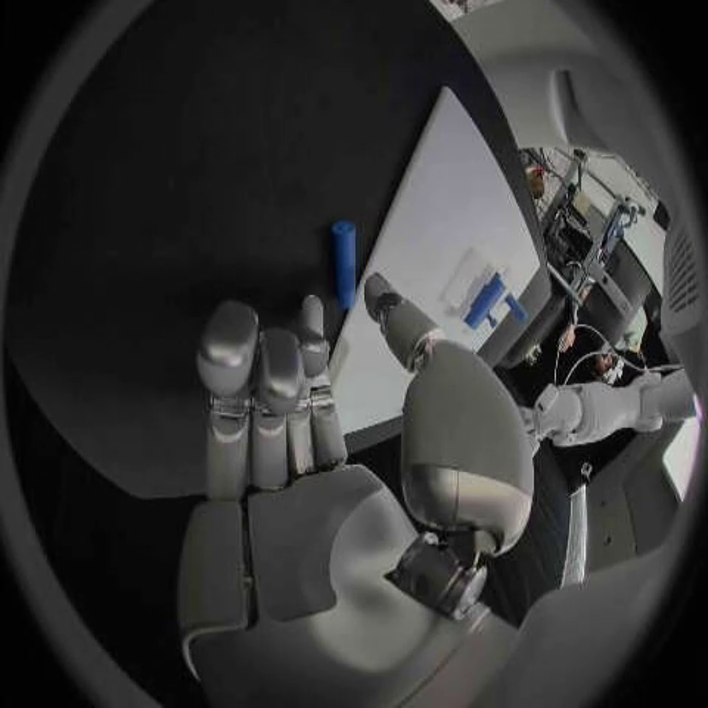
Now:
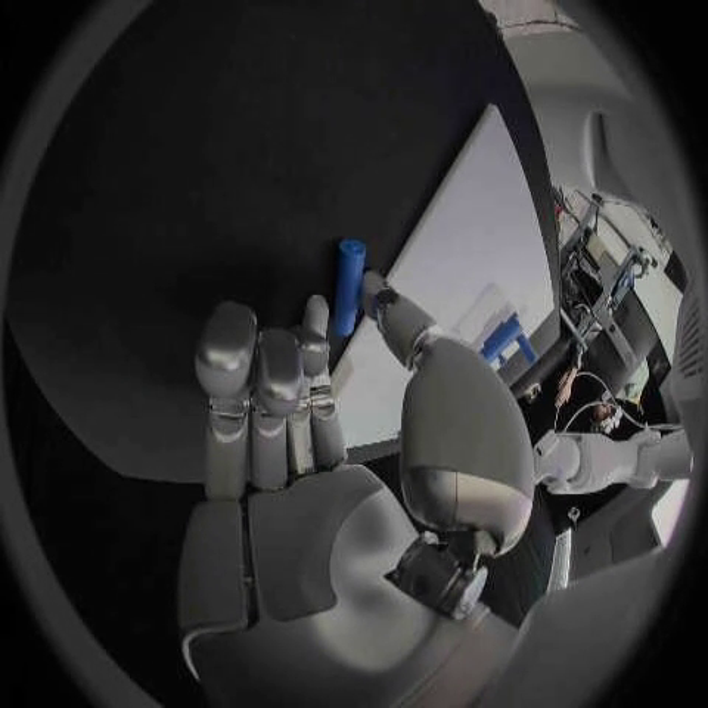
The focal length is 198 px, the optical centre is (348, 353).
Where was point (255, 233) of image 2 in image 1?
[251, 234]
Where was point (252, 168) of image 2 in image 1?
[243, 178]
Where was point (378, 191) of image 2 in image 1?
[354, 180]
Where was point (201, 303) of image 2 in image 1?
[205, 306]
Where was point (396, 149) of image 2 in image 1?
[366, 141]
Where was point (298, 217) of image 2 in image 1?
[287, 214]
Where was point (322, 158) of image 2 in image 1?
[302, 160]
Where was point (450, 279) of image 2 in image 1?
[430, 249]
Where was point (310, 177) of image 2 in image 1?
[294, 178]
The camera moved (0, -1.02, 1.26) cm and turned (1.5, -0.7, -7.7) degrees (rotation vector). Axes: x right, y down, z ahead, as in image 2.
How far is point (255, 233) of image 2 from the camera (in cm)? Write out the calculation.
Match in image 1: (251, 234)
Lens distortion: too large to triangulate
Depth ≈ 8.7 cm
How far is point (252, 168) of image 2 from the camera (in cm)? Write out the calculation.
Match in image 1: (243, 178)
Lens distortion: too large to triangulate
Depth ≈ 6.7 cm
